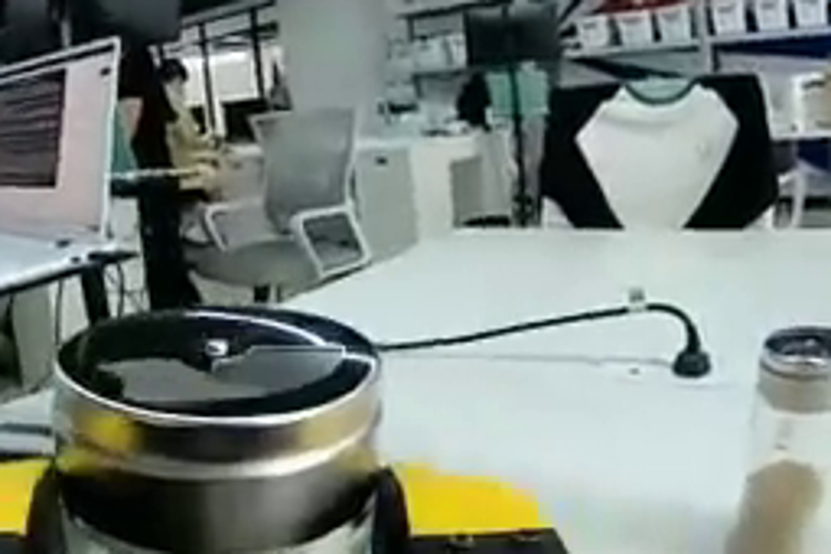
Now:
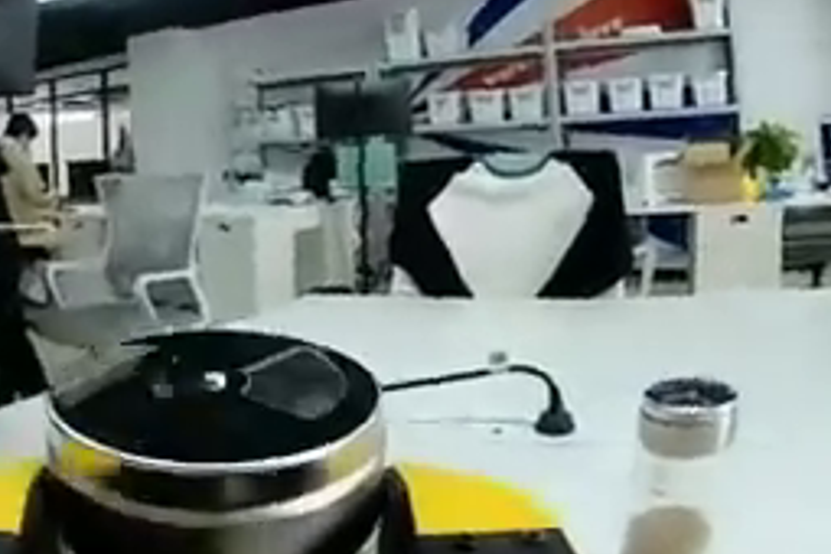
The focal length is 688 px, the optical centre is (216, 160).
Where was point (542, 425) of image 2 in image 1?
[679, 366]
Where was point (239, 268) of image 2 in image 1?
[397, 201]
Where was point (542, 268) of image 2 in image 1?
[690, 198]
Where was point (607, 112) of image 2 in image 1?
[754, 31]
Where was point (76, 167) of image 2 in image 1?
[232, 108]
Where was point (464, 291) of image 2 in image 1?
[613, 222]
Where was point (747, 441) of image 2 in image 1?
out of view
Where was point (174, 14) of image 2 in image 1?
out of view
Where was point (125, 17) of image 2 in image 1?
out of view
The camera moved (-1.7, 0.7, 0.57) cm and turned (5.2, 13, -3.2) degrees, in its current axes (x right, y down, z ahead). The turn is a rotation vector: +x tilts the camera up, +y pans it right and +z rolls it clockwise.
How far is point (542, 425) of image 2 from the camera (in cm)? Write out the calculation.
Match in image 1: (679, 366)
Lens distortion: too large to triangulate
Depth ≈ 51.9 cm
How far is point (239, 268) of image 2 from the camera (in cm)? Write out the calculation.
Match in image 1: (397, 201)
Lens distortion: small
Corrected for the turn = (397, 201) rotated by (-5.2, -13, 3.2) degrees = (234, 268)
Shift in x = 234 - 239 = -5 px, too small to triangulate
Depth ≈ 356.5 cm
